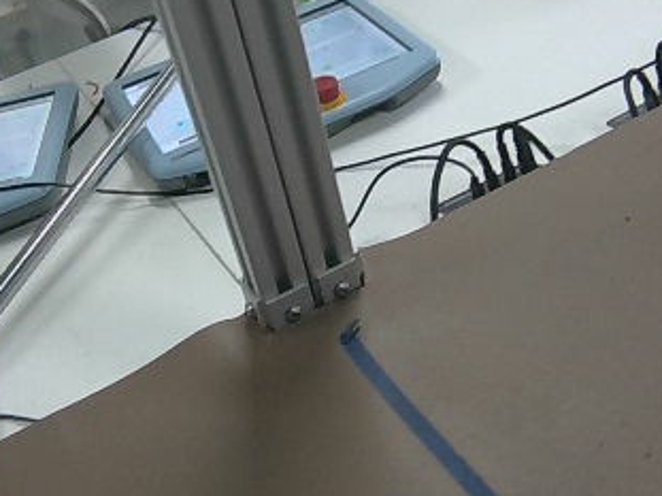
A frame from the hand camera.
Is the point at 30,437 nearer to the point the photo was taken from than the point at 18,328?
Yes.
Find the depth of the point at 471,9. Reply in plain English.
The point at 471,9 has a depth from the camera of 116.1 cm.
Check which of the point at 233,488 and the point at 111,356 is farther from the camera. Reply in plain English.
Between the point at 233,488 and the point at 111,356, the more distant from the lens is the point at 111,356.
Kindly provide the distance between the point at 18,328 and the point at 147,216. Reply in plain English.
The point at 147,216 lies at a distance from the point at 18,328 of about 17.0 cm.
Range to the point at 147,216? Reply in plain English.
Judging by eye, the point at 147,216 is 92.0 cm from the camera.
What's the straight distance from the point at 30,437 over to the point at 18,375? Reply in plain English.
Between the point at 30,437 and the point at 18,375, the distance is 22.0 cm.
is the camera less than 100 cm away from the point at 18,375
Yes.
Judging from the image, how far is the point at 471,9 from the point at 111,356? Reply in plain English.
The segment joining the point at 471,9 and the point at 111,356 has a length of 63.8 cm.
